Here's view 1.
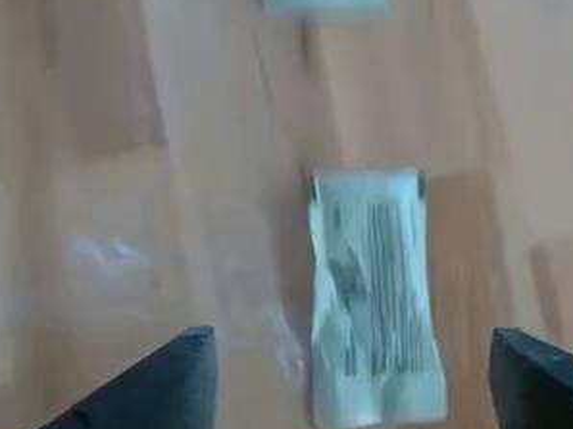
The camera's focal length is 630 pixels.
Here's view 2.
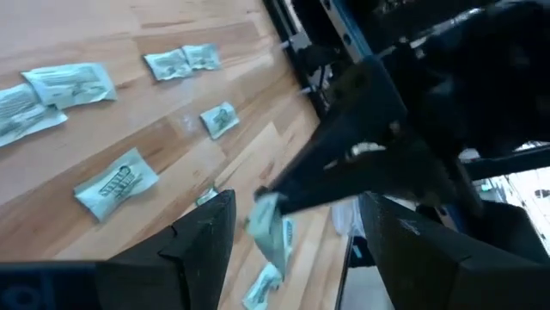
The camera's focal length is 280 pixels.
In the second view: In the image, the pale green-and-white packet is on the left.
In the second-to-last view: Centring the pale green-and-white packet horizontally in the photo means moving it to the left.
